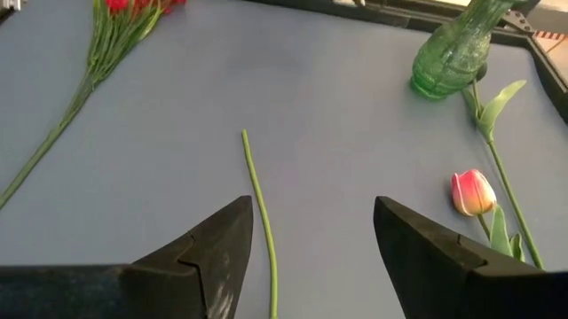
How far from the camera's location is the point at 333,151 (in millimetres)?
305

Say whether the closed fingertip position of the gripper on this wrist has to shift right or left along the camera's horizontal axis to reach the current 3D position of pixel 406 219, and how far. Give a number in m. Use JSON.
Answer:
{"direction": "right", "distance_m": 0.023}

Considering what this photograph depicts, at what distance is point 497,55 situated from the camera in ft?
1.458

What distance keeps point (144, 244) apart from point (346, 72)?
304 millimetres

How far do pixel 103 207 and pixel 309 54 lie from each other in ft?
0.974

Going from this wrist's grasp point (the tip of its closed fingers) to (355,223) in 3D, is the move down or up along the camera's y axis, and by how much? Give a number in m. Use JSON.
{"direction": "down", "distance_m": 0.041}

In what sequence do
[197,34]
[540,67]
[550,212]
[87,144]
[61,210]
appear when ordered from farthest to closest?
[540,67]
[197,34]
[550,212]
[87,144]
[61,210]

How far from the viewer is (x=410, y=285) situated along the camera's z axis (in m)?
0.079

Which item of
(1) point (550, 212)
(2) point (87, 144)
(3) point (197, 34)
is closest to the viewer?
(2) point (87, 144)

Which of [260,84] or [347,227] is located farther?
[260,84]

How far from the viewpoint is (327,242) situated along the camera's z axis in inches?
9.87

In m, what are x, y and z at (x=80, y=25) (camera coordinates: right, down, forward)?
(-0.259, -0.166, 0.347)

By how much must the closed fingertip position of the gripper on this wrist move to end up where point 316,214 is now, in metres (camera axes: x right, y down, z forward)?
(0.013, 0.032, 0.154)

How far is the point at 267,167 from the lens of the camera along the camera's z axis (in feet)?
0.926

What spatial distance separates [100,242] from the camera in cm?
22.2

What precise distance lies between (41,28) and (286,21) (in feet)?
0.997

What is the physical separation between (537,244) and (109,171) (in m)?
0.416

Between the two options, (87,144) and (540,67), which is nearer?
(87,144)

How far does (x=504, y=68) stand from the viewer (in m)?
0.429

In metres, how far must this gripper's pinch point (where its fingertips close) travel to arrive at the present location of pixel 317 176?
0.177

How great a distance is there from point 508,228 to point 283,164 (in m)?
0.236

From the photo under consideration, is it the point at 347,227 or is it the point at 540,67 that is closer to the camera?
the point at 347,227

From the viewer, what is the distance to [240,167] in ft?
0.911

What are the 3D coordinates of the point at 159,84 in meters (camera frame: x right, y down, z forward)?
(-0.147, -0.084, 0.317)

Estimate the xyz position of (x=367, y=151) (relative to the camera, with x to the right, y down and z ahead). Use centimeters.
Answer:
(8.4, -0.9, 31.2)

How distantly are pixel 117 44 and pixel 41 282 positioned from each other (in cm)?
36.7

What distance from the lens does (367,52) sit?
1.325 ft
